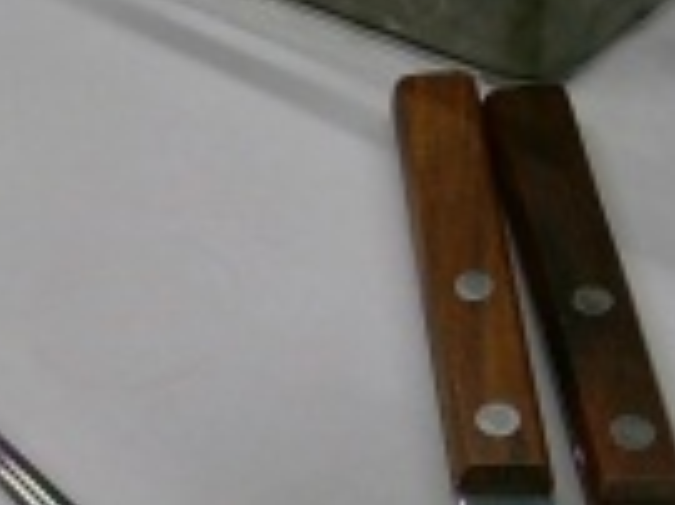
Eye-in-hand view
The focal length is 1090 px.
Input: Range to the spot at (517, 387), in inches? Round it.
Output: It's roughly 7 in from the lens.
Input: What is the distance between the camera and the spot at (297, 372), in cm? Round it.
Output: Maybe 18 cm.
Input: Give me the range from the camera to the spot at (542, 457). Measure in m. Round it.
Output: Roughly 0.16 m.
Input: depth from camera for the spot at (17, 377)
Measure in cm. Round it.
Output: That's 18 cm.
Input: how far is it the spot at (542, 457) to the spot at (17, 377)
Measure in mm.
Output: Around 86 mm.
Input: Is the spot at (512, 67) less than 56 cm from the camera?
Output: Yes.
